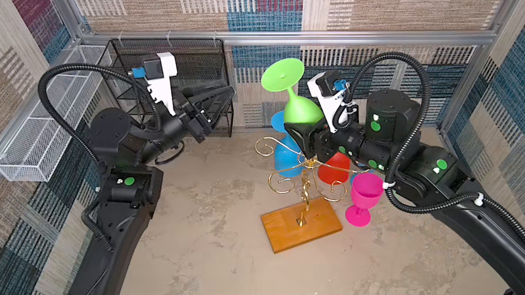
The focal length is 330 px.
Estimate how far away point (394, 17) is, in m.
0.937
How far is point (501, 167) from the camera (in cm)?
96.9
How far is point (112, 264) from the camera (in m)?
0.442
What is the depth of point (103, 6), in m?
0.893
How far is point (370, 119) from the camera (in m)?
0.455
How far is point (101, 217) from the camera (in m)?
0.477
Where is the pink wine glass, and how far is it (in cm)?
(357, 216), 98.5 cm
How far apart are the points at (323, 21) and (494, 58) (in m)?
0.530
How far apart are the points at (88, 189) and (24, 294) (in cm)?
33.4
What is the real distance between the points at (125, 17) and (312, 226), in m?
0.795
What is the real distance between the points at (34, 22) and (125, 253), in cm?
67.4
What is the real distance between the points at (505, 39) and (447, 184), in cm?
76.0
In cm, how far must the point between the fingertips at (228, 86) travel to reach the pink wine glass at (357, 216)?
60.5
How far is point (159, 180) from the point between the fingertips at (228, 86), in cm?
19.8
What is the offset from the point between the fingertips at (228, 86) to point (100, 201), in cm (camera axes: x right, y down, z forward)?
-18.0, 19.1, -8.3
